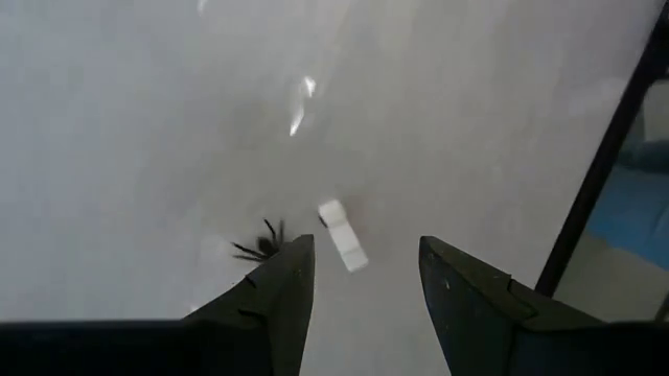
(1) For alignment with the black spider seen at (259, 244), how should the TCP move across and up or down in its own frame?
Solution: left 1.9 inches, then down 1.0 inches
